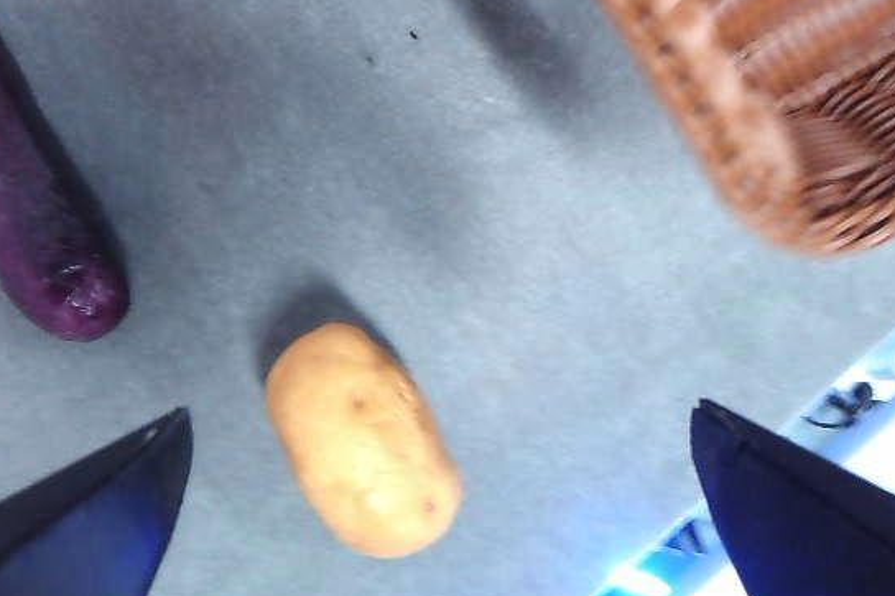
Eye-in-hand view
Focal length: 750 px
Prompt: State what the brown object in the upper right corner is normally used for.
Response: Holding or carrying things

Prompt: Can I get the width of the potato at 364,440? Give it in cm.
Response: 5.4 centimetres

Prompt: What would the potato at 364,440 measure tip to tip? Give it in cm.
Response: 8.9 centimetres

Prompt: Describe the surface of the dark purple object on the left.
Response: Smooth and shiny at the tip

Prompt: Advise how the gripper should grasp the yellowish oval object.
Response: Close the jaws gently across its narrower sides so it doesn't roll or get bruised.

